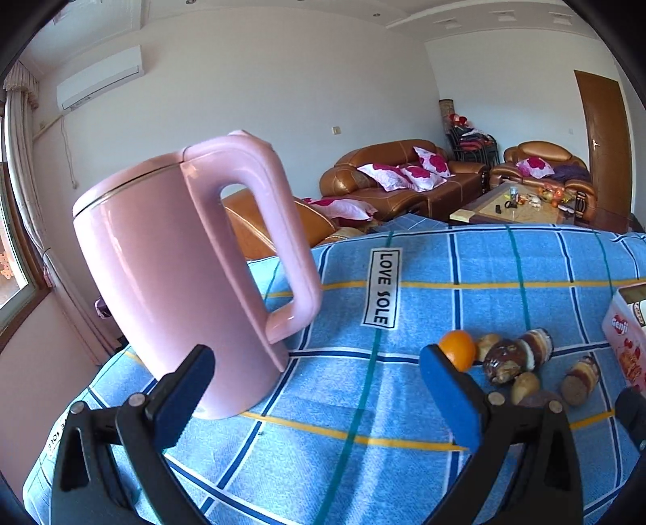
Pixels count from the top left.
Question: I'd like to know how much farther the surface at <515, 185> is than the surface at <123, 237> from where the camera is. Reply in plain English.
Answer: My estimate is 1.47 m.

Question: Measure the surface at <515, 185> to the surface at <119, 297>, straight line. Reply in plain English.
Answer: Looks like 2.57 m.

Question: Is it the case that the surface at <341, 100> is closer to the camera than the surface at <142, 391>?
Answer: no

Question: Does the surface at <508, 167> lie beyond 5 m of the camera?
Answer: no

